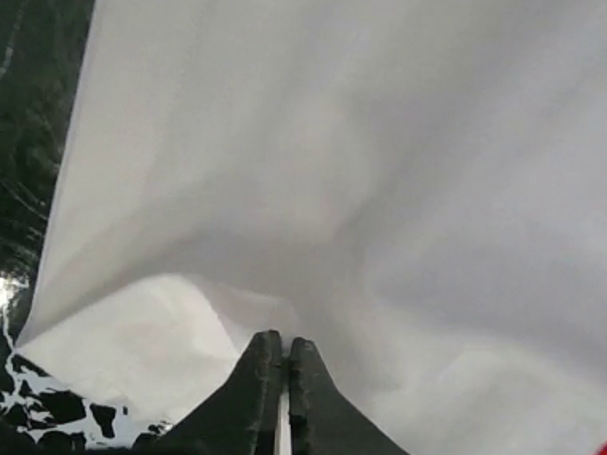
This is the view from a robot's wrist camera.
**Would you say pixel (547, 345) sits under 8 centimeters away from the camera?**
no

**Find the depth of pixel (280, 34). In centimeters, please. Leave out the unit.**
17

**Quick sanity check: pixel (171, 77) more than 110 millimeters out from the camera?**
yes

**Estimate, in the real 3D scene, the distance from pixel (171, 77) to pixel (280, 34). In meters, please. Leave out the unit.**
0.03

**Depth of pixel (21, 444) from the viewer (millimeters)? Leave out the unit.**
244

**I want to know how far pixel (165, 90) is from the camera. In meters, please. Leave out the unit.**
0.18

